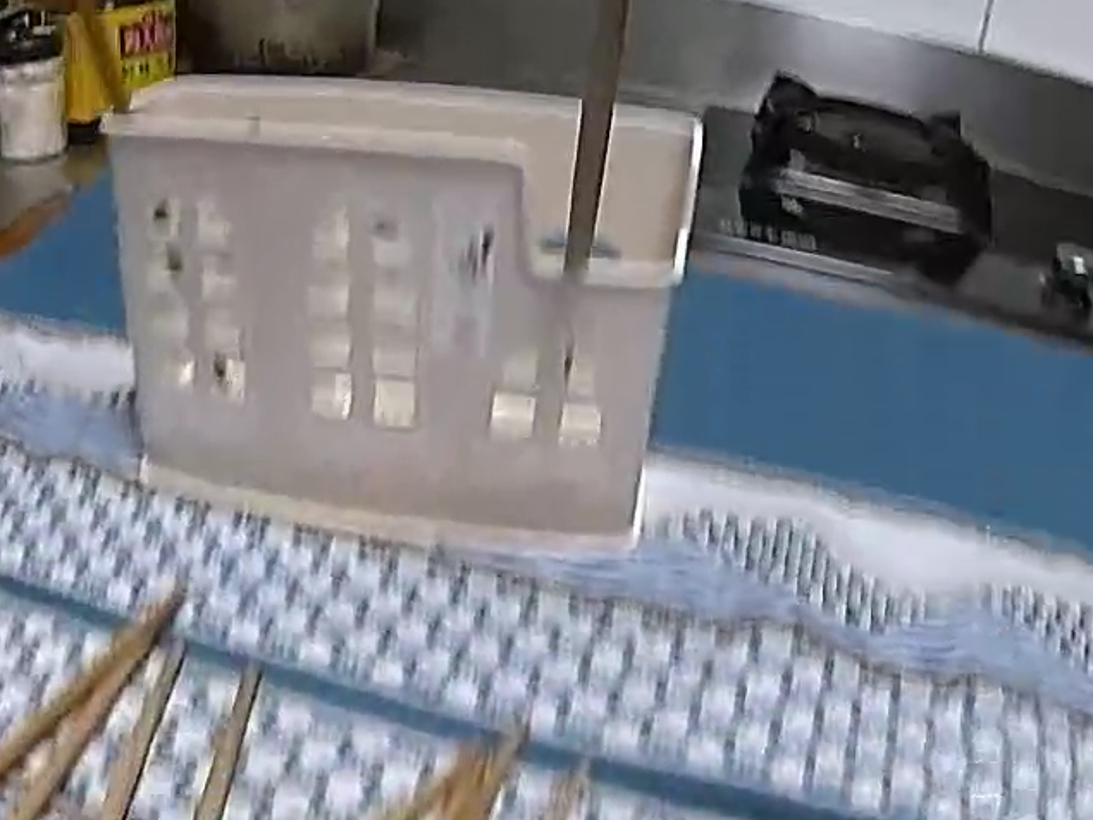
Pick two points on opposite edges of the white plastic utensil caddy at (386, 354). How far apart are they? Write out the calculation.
Actual size ≈ 15.9 cm
Edges: (372, 528), (409, 85)
Apparent size = √((409 − 372)² + (528 − 85)²) = 445 px
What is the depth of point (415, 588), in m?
0.36
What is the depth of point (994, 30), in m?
0.95
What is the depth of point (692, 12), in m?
1.00
